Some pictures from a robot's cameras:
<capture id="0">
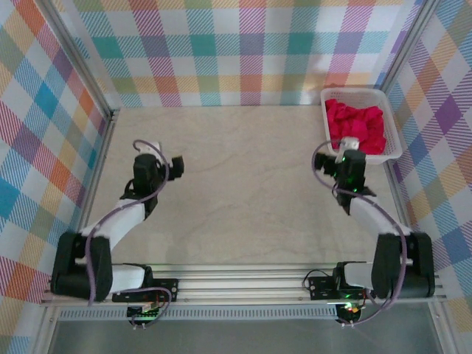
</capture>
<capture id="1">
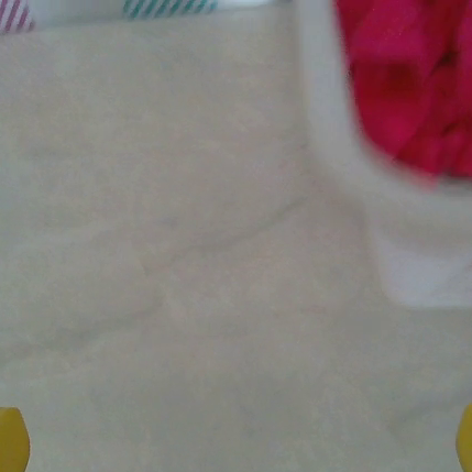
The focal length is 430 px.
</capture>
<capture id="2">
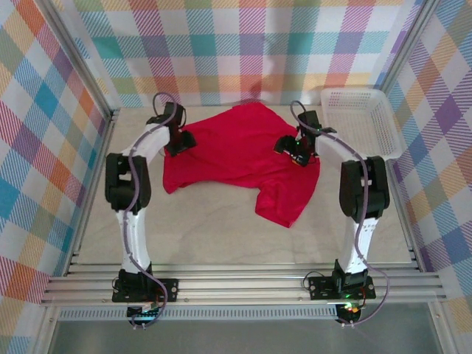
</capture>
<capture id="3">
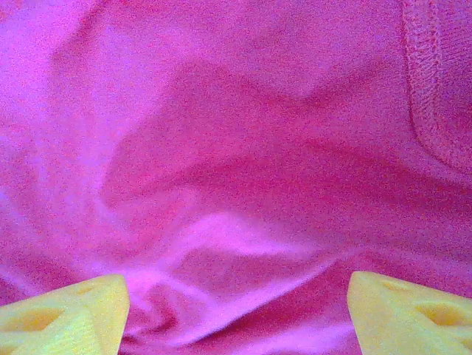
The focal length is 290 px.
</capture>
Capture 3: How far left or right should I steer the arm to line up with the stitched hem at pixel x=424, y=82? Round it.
right 7 centimeters
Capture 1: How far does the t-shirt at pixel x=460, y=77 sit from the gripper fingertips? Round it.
18 centimeters
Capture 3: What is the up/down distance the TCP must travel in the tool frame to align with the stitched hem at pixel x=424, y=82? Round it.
up 6 centimeters
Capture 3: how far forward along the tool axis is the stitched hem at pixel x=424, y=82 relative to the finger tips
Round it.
5 centimeters
